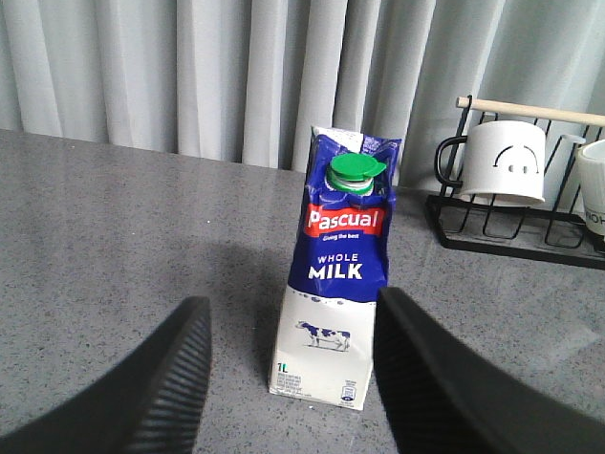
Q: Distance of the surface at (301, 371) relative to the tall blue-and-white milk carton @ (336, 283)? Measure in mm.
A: The distance is about 87 mm.
